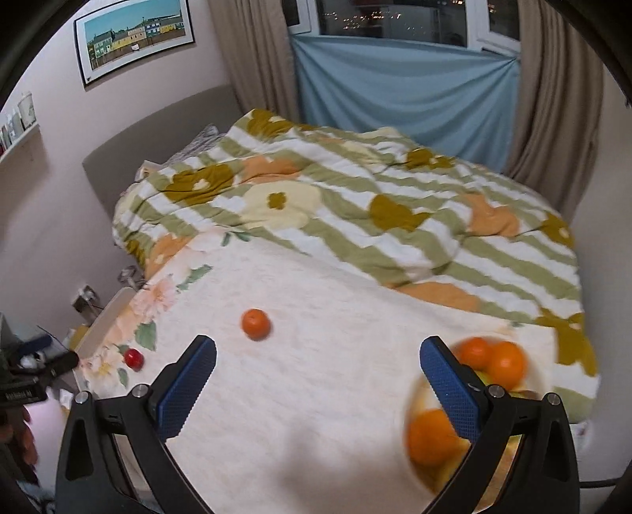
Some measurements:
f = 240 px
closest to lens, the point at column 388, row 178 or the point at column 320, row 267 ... The point at column 320, row 267
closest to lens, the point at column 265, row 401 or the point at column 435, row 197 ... The point at column 265, row 401
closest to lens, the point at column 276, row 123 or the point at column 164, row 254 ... The point at column 164, row 254
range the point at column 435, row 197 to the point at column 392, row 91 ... 32.6 inches
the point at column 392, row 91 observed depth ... 41.1 inches
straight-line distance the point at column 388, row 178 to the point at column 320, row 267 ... 26.3 inches
